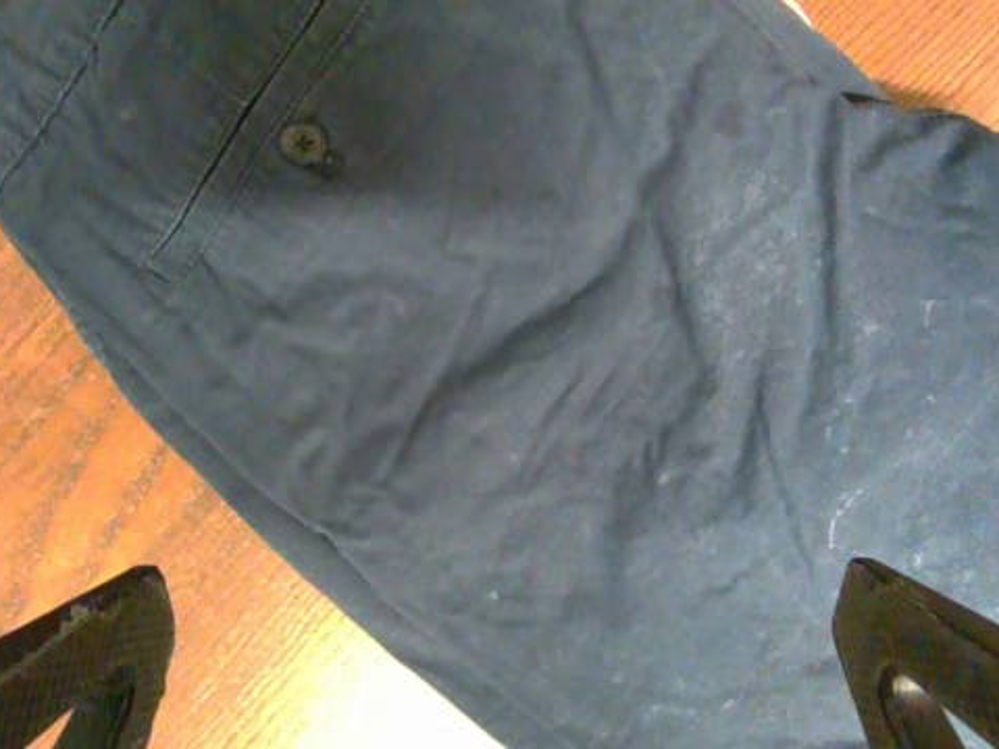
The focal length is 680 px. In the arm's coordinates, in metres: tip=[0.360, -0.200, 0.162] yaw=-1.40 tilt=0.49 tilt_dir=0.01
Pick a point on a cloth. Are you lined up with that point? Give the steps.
Cloth: pixel (612, 329)
Where the gripper would land: (465, 489)
Gap right in the image ≈ 0.054 m
Gap up in the image ≈ 0.059 m
Image right, in the arm's axes = (cos(yaw), sin(yaw)) = (cos(-1.40), sin(-1.40)) = (0.170, -0.985)
Image up, in the arm's axes = (-sin(yaw), cos(yaw)) = (0.985, 0.170)
Move = gap right × image right + gap up × image up = 0.054 × (0.170, -0.985) + 0.059 × (0.985, 0.170) = (0.067, -0.043) m
New position = tip + move = (0.360, -0.200) + (0.067, -0.043) = (0.427, -0.243) m
Length of the move = √(0.067² + (-0.043)²) = 0.080 m
Lined up (within 0.02 m)? 0.080 ≥ 0.02, so no
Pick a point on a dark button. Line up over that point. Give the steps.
Dark button: pixel (302, 136)
Where the gripper would land: (465, 489)
Gap right in the image ≈ -0.058 m
Gap up in the image ≈ 0.125 m
Image right, in the arm's axes = (cos(yaw), sin(yaw)) = (cos(-1.40), sin(-1.40)) = (0.170, -0.985)
Image up, in the arm's axes = (-sin(yaw), cos(yaw)) = (0.985, 0.170)
Move = gap right × image right + gap up × image up = -0.058 × (0.170, -0.985) + 0.125 × (0.985, 0.170) = (0.113, 0.078) m
New position = tip + move = (0.360, -0.200) + (0.113, 0.078) = (0.473, -0.122) m
Length of the move = √(0.113² + 0.078²) = 0.137 m
Lined up before moving (within 0.02 m)? 0.137 ≥ 0.02, so no
